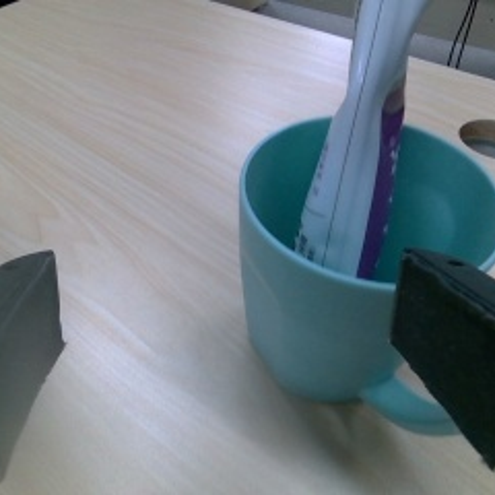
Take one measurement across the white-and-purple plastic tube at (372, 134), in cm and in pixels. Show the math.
Real span ≈ 2.6 cm
Endpoints: (330, 124), (398, 141)
Apparent span = √((398 − 330)² + (141 − 124)²) = 70 px
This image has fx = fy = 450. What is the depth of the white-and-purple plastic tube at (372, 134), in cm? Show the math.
Depth = focal length × real span / apparent span = 450 × 2.6 / 70 = 16.7 cm
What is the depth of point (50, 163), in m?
0.34
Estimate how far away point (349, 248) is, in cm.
16.9
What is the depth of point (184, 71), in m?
0.42
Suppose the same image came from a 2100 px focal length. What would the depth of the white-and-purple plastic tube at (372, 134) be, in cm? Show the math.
Depth = focal length × real span / apparent span = 2100 × 2.6 / 70 = 78.0 cm
